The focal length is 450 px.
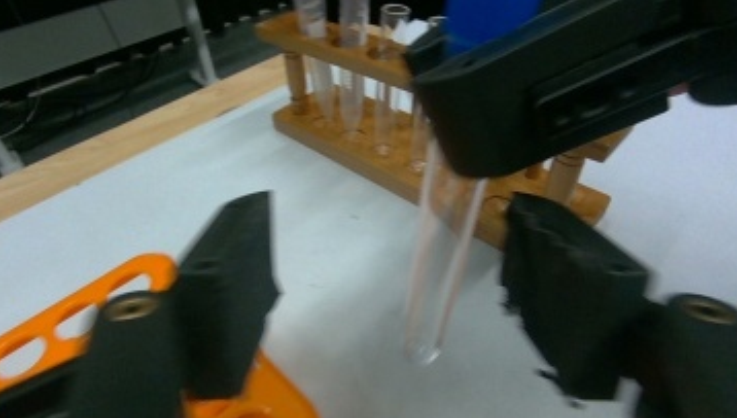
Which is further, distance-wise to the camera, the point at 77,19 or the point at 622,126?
the point at 77,19

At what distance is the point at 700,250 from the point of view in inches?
10.14

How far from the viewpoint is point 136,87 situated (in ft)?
5.813

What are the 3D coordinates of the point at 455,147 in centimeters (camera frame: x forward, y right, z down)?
(8.5, 1.6, -1.2)

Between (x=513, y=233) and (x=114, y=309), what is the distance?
77mm

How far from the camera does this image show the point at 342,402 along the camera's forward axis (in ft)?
0.650

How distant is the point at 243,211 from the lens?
0.096m

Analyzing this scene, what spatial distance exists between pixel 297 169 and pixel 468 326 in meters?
0.167

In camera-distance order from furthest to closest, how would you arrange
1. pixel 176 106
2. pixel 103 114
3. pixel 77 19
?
pixel 103 114 > pixel 77 19 > pixel 176 106

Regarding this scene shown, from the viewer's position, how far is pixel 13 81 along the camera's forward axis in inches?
52.21

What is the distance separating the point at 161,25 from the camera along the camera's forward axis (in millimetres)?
1579

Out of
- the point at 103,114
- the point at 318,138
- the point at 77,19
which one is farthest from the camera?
the point at 103,114

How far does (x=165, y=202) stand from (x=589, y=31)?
0.291m

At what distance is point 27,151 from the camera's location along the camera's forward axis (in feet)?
4.769

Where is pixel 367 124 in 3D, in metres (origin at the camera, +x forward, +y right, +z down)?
(0.340, -0.001, -0.064)

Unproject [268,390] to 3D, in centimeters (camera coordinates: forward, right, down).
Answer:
(15.3, -3.5, 6.3)

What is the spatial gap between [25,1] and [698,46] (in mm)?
1938

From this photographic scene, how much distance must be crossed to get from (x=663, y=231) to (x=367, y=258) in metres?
0.175

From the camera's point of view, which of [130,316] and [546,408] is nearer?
[130,316]

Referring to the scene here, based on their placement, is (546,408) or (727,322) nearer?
(727,322)

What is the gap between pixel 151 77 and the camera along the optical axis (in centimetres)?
183.9

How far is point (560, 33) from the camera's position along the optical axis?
7.2 cm

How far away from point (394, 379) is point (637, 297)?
0.505 ft
